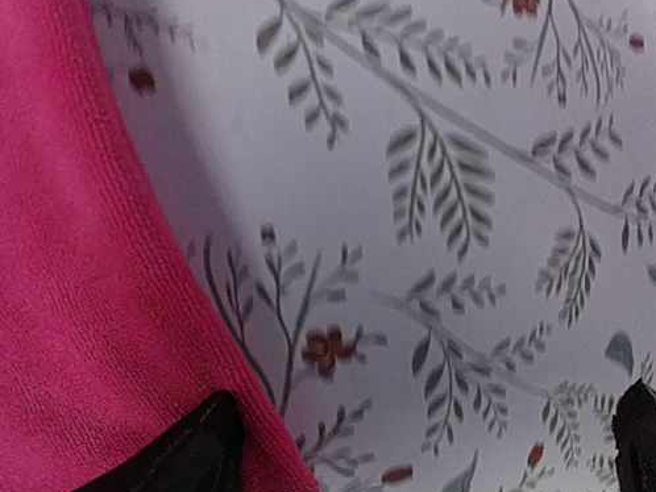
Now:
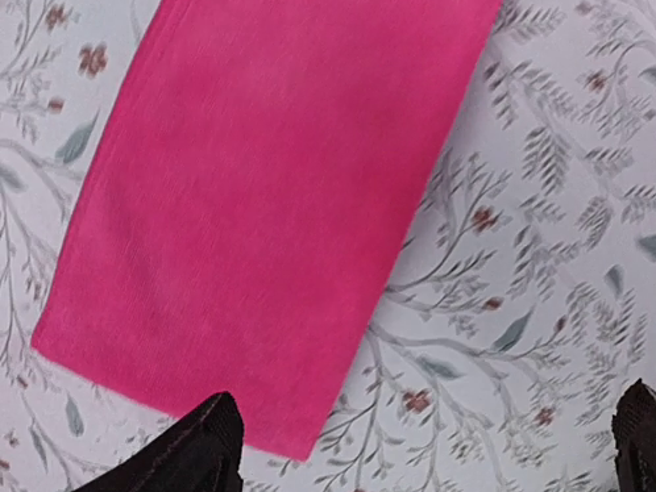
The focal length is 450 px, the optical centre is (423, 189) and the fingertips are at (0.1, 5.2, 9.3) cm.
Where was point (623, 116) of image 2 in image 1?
[590, 54]
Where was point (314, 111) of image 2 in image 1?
out of view
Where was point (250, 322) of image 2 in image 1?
out of view
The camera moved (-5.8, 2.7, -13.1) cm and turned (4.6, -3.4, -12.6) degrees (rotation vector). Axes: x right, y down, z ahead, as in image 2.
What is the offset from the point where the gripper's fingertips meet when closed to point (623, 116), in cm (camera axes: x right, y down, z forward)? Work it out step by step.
In image 1: (590, 54)
Lens distortion: too large to triangulate
Depth by eye: about 26.5 cm
Right of the camera: about 12.8 cm
Down from the camera: about -4.7 cm
From the fingertips = (right, down, depth) - fingertips = (12.8, -4.7, 26.5) - (0.1, 5.2, 9.3) = (12.7, -9.9, 17.2) cm
Would the fingertips close on that exact spot? no
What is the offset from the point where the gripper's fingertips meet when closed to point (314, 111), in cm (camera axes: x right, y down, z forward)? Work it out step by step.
In image 1: out of view, so can't triangulate
Depth by eye: about 20.0 cm
Right of the camera: about -5.0 cm
Down from the camera: about -3.6 cm
From the fingertips = (right, down, depth) - fingertips = (-5.0, -3.6, 20.0) - (0.1, 5.2, 9.3) = (-5.1, -8.8, 10.7) cm
Would the fingertips close on that exact spot? no
